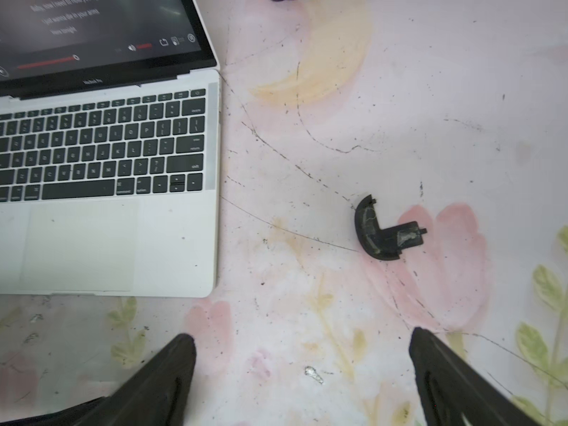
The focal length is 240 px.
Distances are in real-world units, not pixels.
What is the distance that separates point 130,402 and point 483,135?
0.274 m

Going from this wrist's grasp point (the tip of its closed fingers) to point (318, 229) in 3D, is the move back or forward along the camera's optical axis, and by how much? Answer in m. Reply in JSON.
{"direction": "forward", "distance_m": 0.123}

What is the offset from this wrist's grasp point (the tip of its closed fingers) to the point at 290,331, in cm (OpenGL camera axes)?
(-0.1, -4.9, -11.9)

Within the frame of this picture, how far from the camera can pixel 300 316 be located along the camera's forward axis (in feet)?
0.703

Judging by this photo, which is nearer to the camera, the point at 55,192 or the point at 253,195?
the point at 253,195

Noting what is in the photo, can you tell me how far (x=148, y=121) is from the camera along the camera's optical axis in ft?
0.860

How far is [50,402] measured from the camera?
261mm

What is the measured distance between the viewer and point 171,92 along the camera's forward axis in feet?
0.850

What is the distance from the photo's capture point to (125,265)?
249mm

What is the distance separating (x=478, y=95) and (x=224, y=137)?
242mm

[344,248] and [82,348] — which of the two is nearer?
[344,248]

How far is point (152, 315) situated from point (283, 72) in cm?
26.2

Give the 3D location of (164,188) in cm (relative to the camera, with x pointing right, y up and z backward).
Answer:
(-11.9, 2.3, -24.9)

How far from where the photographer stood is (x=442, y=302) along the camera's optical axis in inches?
7.46

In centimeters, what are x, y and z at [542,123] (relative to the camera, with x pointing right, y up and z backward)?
(22.1, 7.1, -18.6)

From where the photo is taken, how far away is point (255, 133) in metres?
0.243

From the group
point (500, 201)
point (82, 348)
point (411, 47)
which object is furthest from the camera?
point (82, 348)

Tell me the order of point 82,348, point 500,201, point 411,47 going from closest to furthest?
1. point 500,201
2. point 411,47
3. point 82,348

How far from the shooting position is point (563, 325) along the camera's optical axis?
0.169 meters

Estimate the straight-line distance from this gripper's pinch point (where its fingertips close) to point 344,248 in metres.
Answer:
0.127

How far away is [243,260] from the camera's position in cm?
23.2

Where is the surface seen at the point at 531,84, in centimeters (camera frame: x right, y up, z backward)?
(21.7, 10.4, -19.0)

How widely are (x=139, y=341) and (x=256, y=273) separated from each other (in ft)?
0.439

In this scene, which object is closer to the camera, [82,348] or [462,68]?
[462,68]

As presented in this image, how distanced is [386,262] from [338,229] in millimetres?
49

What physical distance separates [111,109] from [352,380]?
35.0 centimetres

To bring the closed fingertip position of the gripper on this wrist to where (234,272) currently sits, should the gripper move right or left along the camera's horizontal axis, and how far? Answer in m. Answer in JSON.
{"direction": "left", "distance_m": 0.054}
